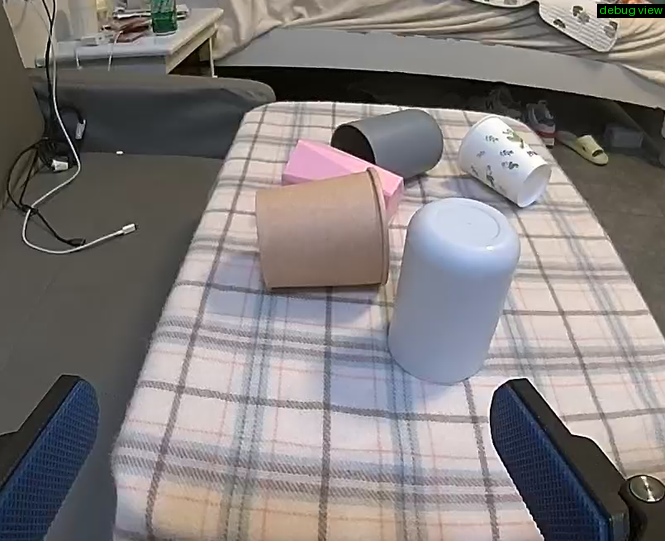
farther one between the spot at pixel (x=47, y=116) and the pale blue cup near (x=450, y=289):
The spot at pixel (x=47, y=116).
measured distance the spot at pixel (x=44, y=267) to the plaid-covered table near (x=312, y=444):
60.4 cm.
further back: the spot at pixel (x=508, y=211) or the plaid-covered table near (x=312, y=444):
The spot at pixel (x=508, y=211).
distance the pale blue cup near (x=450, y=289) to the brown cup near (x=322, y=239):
10.2 cm.
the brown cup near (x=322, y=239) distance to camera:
34.6 cm.
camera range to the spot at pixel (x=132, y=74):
98.8 cm.
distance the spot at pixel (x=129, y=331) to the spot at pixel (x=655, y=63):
186.3 cm.
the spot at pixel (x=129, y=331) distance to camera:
61.8 cm.
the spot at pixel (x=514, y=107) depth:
185.6 cm.
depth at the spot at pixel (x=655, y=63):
146.6 cm.
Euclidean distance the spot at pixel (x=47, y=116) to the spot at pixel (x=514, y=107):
165.3 cm.
